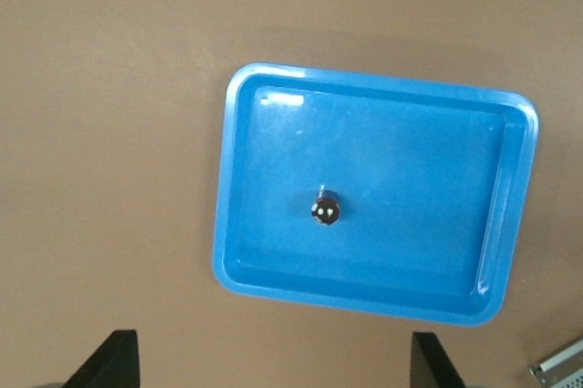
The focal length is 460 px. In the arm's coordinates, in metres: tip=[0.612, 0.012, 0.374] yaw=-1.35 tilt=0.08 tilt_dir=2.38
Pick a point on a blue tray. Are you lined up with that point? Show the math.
Blue tray: at (423, 162)
Going straight down, the gripper lands at: (315, 198)
Error right in the picture ≈ 0.122 m
Error up in the picture ≈ 0.033 m
Picture right, in the arm's axes = (cos(yaw), sin(yaw)) = (cos(-1.35), sin(-1.35)) = (0.219, -0.976)
Picture up, in the arm's axes = (-sin(yaw), cos(yaw)) = (0.976, 0.219)
Move = error right * picture right + error up * picture up = 0.122 * (0.219, -0.976) + 0.033 * (0.976, 0.219) = (0.059, -0.112) m
Goal = tip + move = (0.612, 0.012) + (0.059, -0.112) = (0.671, -0.100) m
Distance to move = sqrt(0.059^2 + (-0.112)^2) = 0.127 m
Lined up (within 0.02 m)? 0.127 >= 0.02, so no
